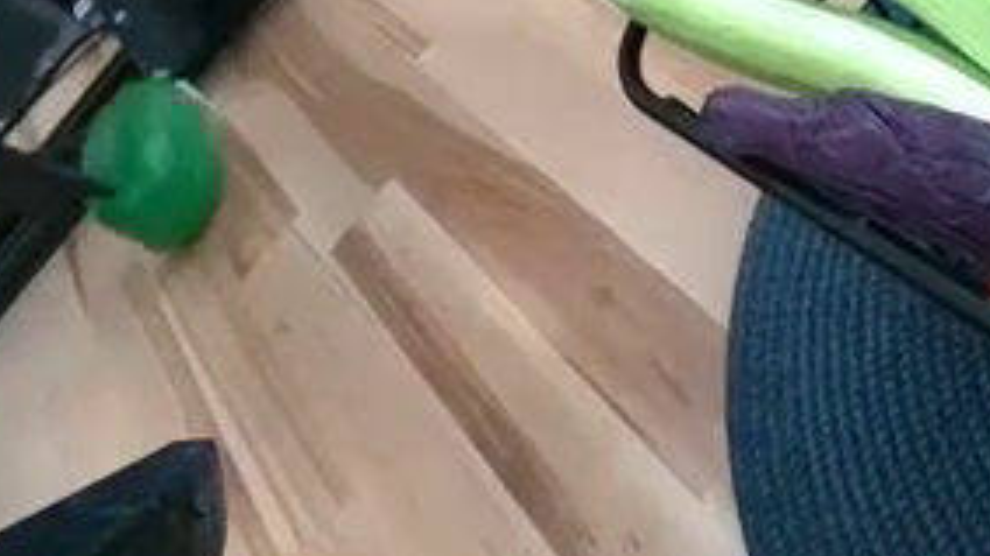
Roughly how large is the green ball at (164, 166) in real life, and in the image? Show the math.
Real span ≈ 7.0 cm
Endpoints: (89, 129), (221, 195)
Span in the image = √((221 - 89)² + (195 - 129)²) = 148 px
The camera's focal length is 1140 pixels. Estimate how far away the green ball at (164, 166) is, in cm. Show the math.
Depth = focal length · real span / span in the image = 1140 · 7.0 / 148 = 53.9 cm
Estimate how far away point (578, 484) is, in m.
0.36
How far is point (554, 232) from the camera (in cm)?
41.9
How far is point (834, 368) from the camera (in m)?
0.32
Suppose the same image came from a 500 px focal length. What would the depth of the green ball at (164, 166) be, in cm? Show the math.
Depth = focal length · real span / span in the image = 500 · 7.0 / 148 = 23.6 cm
